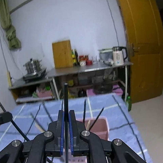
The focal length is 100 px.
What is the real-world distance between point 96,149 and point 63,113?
5.9 centimetres

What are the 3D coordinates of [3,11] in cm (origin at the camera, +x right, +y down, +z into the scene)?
(-121.0, -122.5, 105.4)

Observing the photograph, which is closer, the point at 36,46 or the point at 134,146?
the point at 134,146

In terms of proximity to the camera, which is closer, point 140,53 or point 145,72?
point 140,53

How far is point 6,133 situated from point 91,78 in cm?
144.0

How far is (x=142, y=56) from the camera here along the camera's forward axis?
1.34 m

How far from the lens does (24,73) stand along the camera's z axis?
1.70 meters

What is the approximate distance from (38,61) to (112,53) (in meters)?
1.09

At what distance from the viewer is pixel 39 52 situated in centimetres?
161.7

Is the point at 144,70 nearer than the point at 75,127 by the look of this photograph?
No

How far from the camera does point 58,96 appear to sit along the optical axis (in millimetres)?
1447

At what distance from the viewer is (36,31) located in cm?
148.8

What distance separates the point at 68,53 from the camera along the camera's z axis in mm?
1587

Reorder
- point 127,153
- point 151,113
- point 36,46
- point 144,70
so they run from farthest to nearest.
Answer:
point 36,46
point 144,70
point 151,113
point 127,153

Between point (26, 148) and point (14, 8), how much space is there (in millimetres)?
2159

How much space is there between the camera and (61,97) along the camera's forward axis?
5.113 ft

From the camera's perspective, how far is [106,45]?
1621mm

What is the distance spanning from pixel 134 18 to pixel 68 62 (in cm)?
127.0

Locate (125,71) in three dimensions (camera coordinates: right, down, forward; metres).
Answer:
(0.607, -0.144, 1.320)

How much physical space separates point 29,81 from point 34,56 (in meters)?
0.53

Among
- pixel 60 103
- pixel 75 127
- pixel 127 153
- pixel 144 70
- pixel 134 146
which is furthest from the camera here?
pixel 144 70

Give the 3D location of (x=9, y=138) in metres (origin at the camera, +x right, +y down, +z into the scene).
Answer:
(-0.353, 0.293, 0.372)

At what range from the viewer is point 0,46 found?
1.17 m
